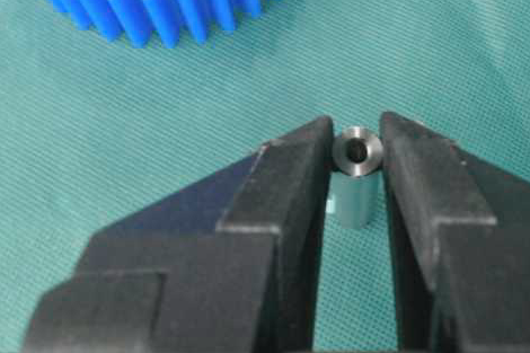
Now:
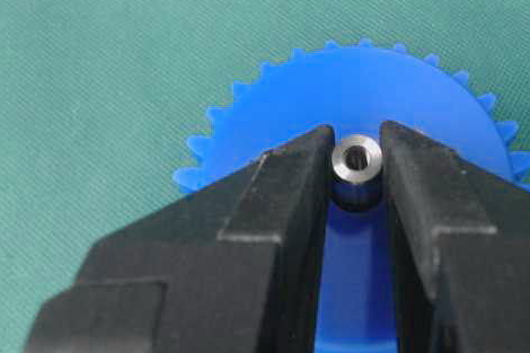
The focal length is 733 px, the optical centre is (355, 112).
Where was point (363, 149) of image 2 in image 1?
moved
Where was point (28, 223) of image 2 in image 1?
out of view
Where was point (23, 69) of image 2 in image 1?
out of view
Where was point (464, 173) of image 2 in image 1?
on the gripper
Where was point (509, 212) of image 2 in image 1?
on the gripper
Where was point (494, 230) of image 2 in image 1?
on the gripper
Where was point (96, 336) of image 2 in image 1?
on the gripper
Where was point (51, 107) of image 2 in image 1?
out of view
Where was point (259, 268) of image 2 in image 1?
on the gripper
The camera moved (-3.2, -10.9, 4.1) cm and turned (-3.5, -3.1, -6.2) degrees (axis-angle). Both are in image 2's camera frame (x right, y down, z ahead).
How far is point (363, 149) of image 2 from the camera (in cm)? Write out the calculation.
Match in image 1: it moved, so can't triangulate
Estimated depth: about 16.1 cm
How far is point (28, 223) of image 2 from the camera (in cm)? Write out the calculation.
Match in image 1: out of view, so can't triangulate
Estimated depth: about 20.6 cm
